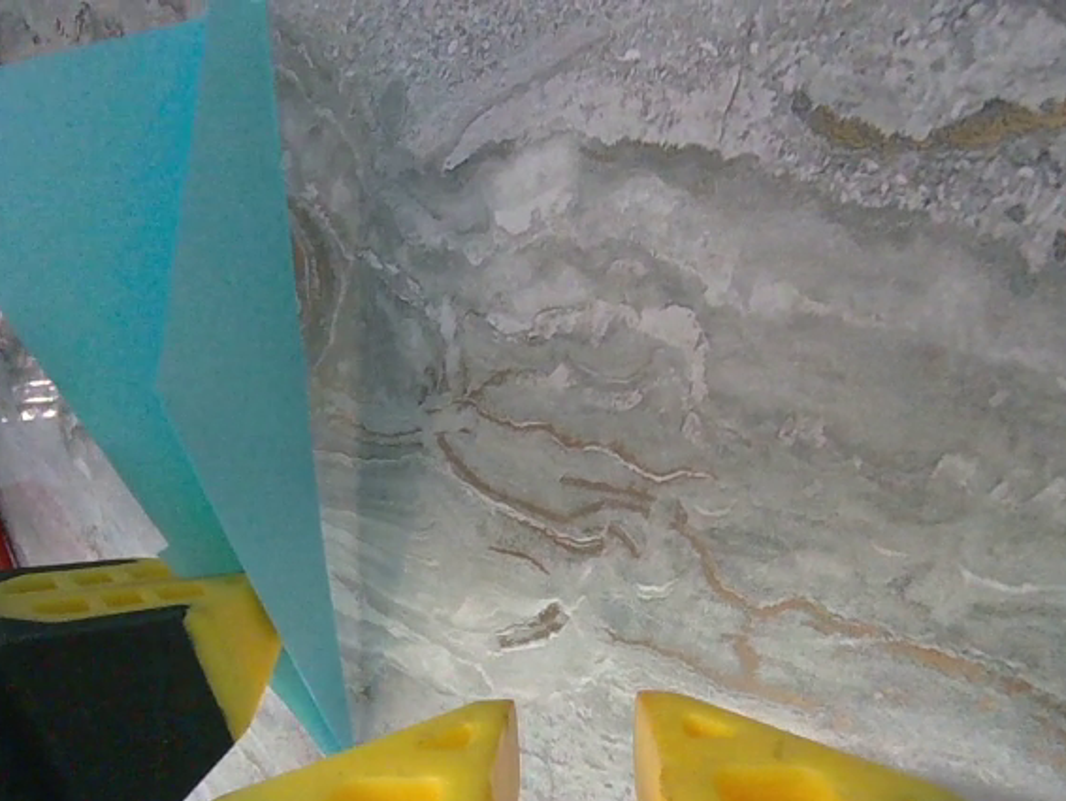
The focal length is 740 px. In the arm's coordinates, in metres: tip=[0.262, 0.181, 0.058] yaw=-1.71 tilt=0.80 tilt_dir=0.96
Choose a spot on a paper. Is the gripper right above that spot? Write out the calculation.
Paper: pixel (129, 234)
Spot straight below the gripper: (753, 635)
Offset right in the picture ~ -0.120 m
Offset up in the picture ~ 0.078 m
Picture right, in the arm's axes = (cos(yaw), sin(yaw)) = (cos(-1.71), sin(-1.71)) = (-0.139, -0.990)
Picture up, in the arm's axes = (-sin(yaw), cos(yaw)) = (0.990, -0.139)
Move = offset right * picture right + offset up * picture up = -0.120 * (-0.139, -0.990) + 0.078 * (0.990, -0.139) = (0.094, 0.108) m
Target = tip + move = (0.262, 0.181) + (0.094, 0.108) = (0.356, 0.289) m
Length of the move = sqrt(0.094**2 + 0.108**2) = 0.143 m
Lined up (within 0.02 m)? 0.143 >= 0.02, so no
